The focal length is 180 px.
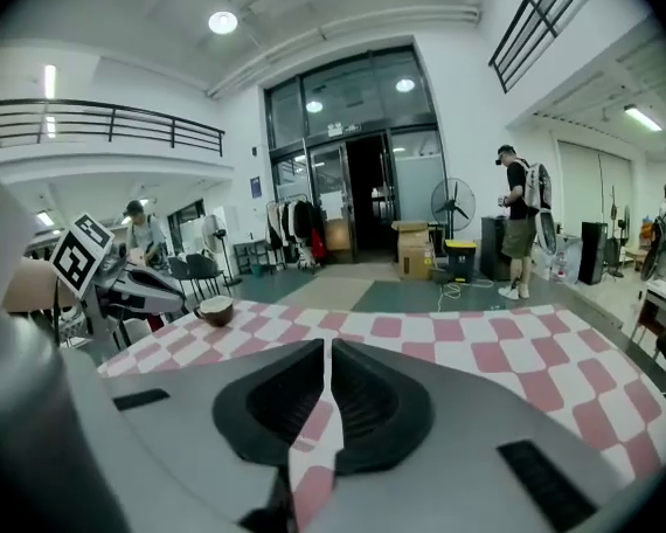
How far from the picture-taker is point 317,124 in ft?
10.099

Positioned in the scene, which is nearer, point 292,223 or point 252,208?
point 292,223

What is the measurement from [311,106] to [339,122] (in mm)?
813

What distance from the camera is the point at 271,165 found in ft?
11.754

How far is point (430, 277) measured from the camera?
7.783ft

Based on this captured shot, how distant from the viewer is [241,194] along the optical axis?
3.711 metres

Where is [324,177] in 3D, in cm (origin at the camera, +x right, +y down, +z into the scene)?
(-17.6, -180.8, 331.9)

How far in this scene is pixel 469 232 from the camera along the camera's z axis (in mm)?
2405

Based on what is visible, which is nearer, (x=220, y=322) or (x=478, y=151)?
(x=220, y=322)

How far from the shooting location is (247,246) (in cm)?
379.3

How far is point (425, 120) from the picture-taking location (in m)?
2.368

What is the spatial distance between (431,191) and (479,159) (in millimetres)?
987

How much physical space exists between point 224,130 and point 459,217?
5.545 meters

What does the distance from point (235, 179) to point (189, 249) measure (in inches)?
122.53

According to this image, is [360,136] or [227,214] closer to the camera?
[360,136]

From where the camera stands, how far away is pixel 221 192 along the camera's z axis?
391.2cm

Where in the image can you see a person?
[519, 243]

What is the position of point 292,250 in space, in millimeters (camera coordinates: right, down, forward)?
(-989, -383, 4252)

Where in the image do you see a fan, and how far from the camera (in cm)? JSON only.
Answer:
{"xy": [455, 213], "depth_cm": 234.3}
